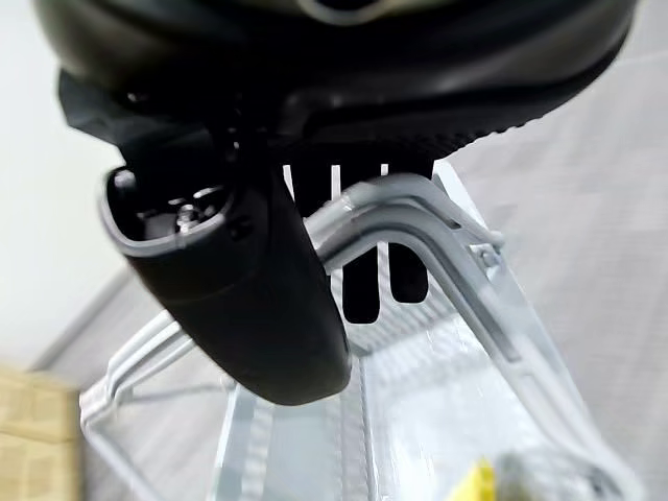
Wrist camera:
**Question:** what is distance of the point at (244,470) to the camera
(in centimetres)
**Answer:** about 25.3 centimeters

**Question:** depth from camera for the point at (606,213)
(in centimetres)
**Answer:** about 71.4 centimeters

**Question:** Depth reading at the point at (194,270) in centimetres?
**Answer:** about 5.5 centimeters

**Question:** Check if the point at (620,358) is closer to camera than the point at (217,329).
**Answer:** no

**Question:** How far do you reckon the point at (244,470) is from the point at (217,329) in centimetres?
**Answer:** about 25.0 centimeters

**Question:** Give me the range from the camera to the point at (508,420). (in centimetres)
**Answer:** about 25.9 centimeters

